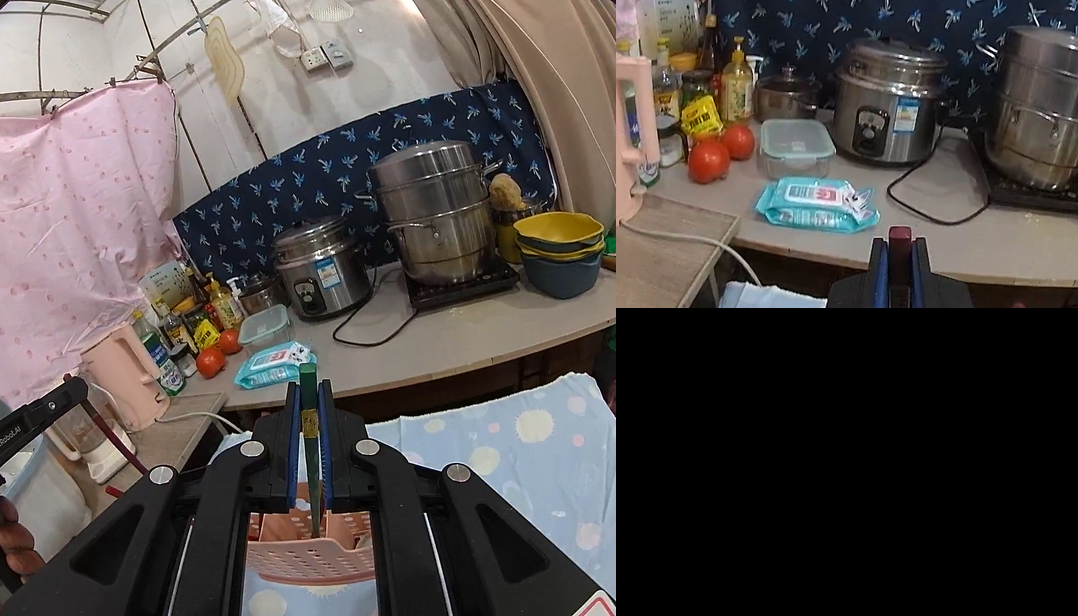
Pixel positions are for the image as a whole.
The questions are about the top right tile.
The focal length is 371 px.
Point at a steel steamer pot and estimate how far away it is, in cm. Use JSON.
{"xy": [1054, 117], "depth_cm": 66.5}
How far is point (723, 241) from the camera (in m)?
0.47
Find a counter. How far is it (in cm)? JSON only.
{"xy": [958, 236], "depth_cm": 63.1}
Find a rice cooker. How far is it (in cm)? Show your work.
Location: (892, 109)
Edge pixels: (879, 165), (892, 43)
Span in pixels = √((892 - 879)² + (165 - 43)²) = 123 px
Actual span ≈ 26.1 cm
Depth = focal length · actual span / span in pixels = 371 · 26.1 / 123 = 78.7 cm
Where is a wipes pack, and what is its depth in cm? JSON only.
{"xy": [817, 204], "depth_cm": 57.9}
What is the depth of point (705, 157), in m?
0.62
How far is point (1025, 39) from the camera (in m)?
0.68
